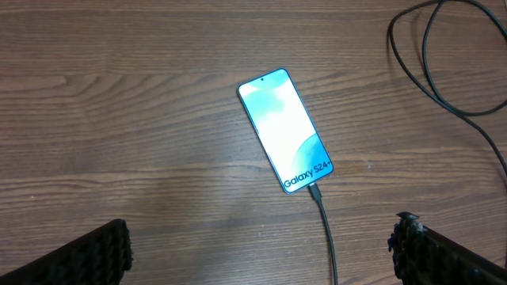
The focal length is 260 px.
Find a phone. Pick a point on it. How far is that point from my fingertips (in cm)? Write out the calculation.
Where the fingertips would meet: at (251, 234), depth ≈ 9.5 cm
Phone: at (279, 115), depth ≈ 34.3 cm
Ahead = object depth − fingertip depth = 34.3 − 9.5 = 24.8 cm
Right of the fingertips ≈ 3.4 cm
Down from the fingertips ≈ -7.1 cm
Straight-line distance = √(ahead² + right² + down²) = √(24.8² + 3.4² + (-7.1)²) = 26.0 cm
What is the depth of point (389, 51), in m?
0.391
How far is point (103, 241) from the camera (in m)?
0.077
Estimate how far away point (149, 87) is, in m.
0.333
